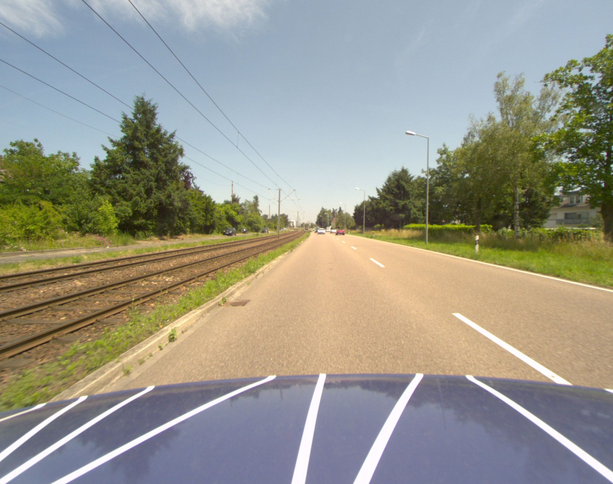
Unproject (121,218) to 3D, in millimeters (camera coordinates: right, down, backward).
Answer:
(-17454, -2279, -28245)

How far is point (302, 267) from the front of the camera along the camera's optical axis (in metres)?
12.1

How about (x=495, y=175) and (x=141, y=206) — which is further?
(x=141, y=206)

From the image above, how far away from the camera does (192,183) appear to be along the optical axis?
5186 centimetres

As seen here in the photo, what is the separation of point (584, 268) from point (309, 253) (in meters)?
12.9

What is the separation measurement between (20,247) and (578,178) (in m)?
30.5

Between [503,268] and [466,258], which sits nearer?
[503,268]

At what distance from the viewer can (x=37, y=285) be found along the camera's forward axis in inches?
338

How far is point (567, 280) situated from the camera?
7.71 m

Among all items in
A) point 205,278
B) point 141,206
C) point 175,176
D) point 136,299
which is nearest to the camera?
point 136,299

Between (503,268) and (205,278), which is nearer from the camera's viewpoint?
(205,278)

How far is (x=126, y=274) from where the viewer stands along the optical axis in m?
10.2

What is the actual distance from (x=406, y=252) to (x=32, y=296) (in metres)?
16.4

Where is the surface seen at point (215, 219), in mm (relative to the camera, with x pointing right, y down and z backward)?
(-14192, -3691, -46138)

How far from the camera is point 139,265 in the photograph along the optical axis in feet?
42.5

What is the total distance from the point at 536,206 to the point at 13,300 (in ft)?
150

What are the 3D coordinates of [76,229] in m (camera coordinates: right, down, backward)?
(-16.73, -0.99, -22.05)

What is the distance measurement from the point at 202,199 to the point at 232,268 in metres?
34.2

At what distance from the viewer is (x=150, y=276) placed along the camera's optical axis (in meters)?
9.93

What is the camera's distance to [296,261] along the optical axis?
1424 centimetres

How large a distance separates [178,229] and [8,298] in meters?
30.6

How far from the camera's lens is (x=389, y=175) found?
69379 millimetres

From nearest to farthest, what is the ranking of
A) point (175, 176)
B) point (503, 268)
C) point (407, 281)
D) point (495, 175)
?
point (407, 281), point (503, 268), point (495, 175), point (175, 176)
